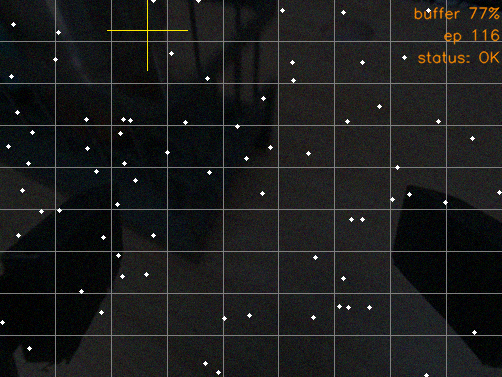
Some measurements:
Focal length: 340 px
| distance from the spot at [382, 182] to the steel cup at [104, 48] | 17.1 cm |
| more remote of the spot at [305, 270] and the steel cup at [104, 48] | the spot at [305, 270] |
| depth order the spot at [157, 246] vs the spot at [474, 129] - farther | the spot at [474, 129] |
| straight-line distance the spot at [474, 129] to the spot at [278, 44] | 17.4 cm |
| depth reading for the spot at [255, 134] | 20.0 cm |
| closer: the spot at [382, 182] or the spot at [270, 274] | the spot at [270, 274] |
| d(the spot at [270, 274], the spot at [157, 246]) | 6.4 cm |
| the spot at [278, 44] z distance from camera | 31.9 cm |
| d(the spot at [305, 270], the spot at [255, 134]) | 8.1 cm |
